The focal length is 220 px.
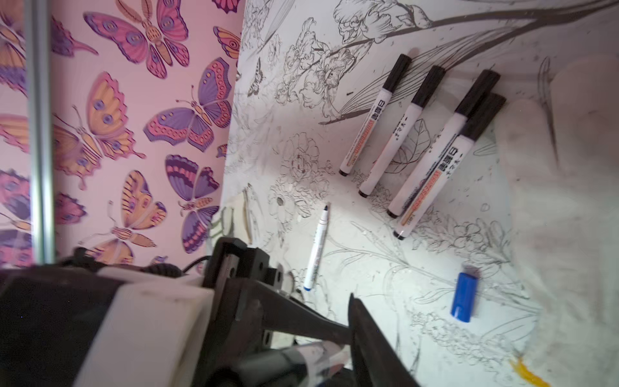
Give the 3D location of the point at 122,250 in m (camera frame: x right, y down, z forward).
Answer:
(-0.532, 0.165, 0.637)

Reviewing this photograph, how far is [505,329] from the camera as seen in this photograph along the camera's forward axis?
0.165 m

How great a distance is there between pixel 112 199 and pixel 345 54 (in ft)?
2.209

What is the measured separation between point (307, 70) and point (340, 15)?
84mm

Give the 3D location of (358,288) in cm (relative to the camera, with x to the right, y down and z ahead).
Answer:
(6.8, 11.3, 26.8)

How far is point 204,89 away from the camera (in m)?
0.637

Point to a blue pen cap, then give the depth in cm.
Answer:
(465, 296), 17.6 cm

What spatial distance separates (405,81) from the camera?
23.1 centimetres

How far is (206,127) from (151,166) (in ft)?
0.605

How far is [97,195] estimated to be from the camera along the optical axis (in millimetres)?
568

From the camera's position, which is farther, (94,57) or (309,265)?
(94,57)

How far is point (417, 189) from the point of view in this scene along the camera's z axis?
0.212 meters

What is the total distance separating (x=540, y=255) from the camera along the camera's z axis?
0.476ft

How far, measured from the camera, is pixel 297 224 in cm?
37.1

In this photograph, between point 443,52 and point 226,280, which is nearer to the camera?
point 226,280

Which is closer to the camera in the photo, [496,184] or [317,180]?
[496,184]

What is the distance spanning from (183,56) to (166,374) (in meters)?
0.716

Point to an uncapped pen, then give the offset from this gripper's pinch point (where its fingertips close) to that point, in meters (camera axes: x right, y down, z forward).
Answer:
(317, 248), offset (0.018, 0.029, 0.222)

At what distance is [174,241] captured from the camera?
0.717 metres
